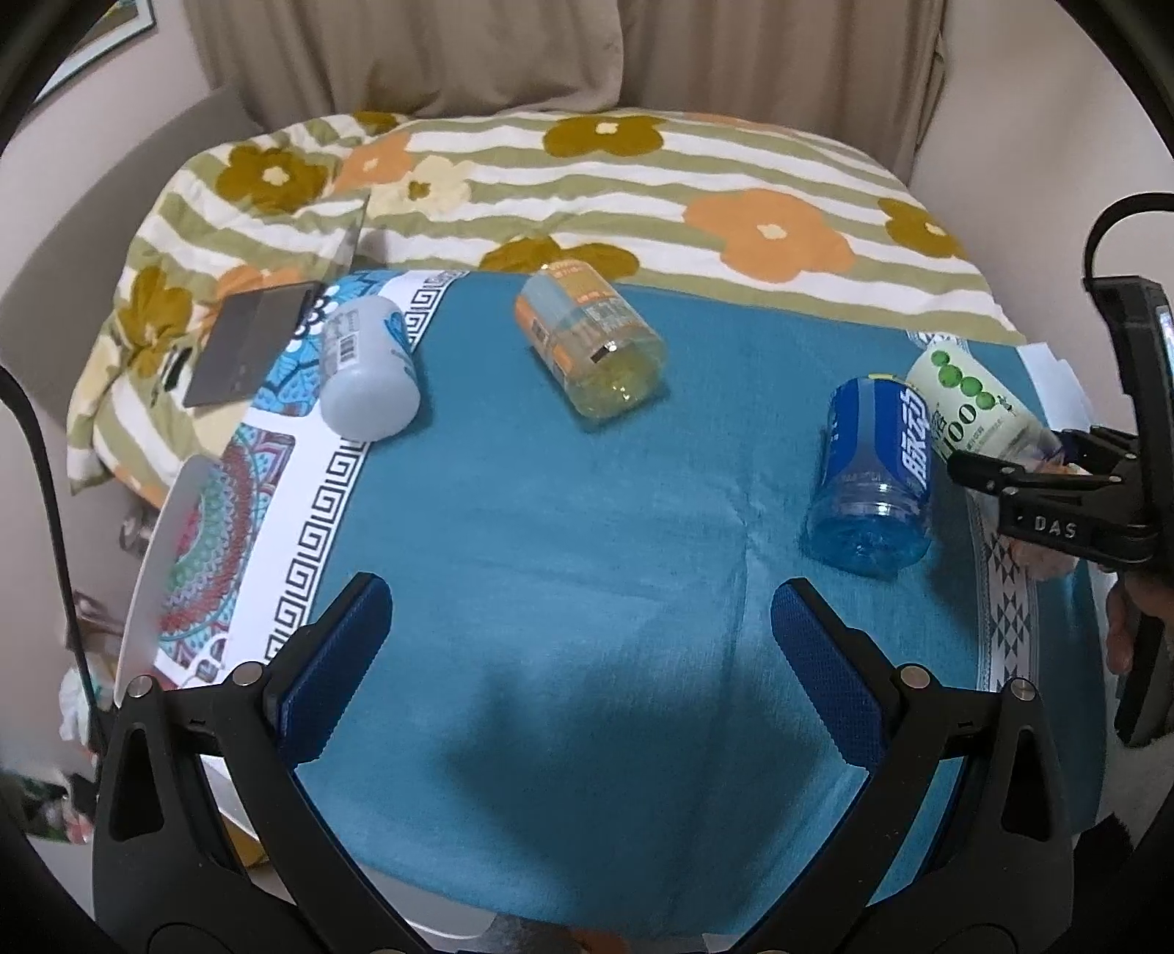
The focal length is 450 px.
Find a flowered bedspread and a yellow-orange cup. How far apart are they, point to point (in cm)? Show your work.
Flowered bedspread: pixel (661, 190), depth ≈ 70.0 cm
Yellow-orange cup: pixel (593, 346), depth ≈ 21.7 cm
Gap across the image ≈ 42.8 cm
Depth gap = 70.0 - 21.7 = 48.3 cm
Straight-line distance = √(gap across the image² + depth gap²) = √(42.8² + 48.3²) = 64.5 cm
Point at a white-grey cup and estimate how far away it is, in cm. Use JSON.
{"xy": [367, 373], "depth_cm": 21.9}
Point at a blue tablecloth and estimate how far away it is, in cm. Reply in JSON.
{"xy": [551, 557], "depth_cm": 22.4}
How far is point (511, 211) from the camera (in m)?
0.709
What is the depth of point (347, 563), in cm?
22.4
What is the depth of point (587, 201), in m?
0.694
